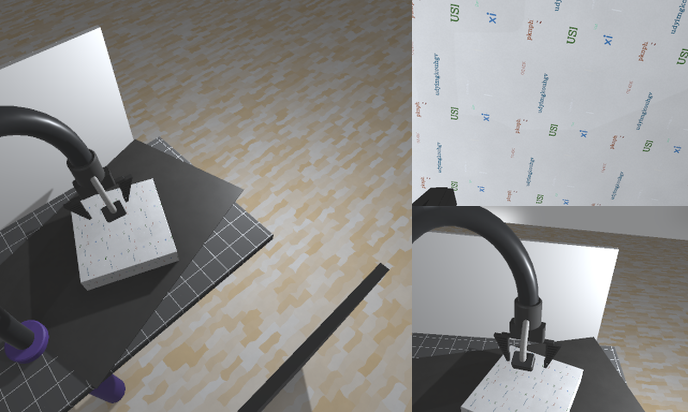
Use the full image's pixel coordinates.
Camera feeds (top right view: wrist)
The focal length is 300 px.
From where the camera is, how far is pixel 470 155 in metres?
0.186

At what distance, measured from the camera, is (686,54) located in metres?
0.145

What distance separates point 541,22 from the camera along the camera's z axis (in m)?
0.144

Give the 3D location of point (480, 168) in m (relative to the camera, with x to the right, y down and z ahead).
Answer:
(-0.044, 0.042, 0.191)

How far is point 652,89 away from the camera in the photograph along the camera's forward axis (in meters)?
0.156

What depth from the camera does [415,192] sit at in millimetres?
204

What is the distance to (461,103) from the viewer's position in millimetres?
168

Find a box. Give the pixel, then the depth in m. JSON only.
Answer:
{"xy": [568, 85], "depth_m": 0.158}

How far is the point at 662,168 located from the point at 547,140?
0.073 meters

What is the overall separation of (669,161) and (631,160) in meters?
0.023

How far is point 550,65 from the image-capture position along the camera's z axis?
0.154m

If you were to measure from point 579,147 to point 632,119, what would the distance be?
1.41 inches

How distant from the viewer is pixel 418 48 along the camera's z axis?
15.5 cm

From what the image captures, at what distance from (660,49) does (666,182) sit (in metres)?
0.089

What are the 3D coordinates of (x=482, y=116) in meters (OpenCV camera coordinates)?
(-0.038, 0.008, 0.172)
